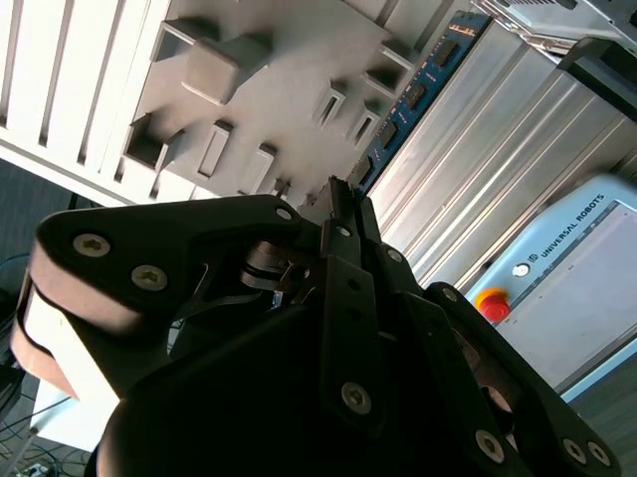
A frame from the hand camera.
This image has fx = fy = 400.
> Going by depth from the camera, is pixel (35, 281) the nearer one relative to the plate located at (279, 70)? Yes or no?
yes
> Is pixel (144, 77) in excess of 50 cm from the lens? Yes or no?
no
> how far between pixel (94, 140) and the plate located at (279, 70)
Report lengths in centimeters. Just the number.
20.6
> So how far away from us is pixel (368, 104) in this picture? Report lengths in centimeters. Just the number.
36.1
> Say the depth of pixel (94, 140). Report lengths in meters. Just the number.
0.399
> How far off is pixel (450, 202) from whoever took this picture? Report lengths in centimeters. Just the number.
41.5
